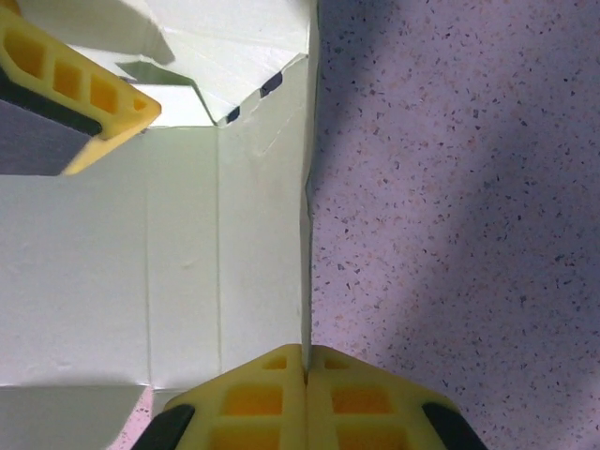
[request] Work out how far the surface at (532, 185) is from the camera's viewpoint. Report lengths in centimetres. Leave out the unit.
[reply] 20.8
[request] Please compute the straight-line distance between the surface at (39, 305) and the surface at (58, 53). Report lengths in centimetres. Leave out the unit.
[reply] 14.4
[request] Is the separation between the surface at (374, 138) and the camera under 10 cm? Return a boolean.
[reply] false
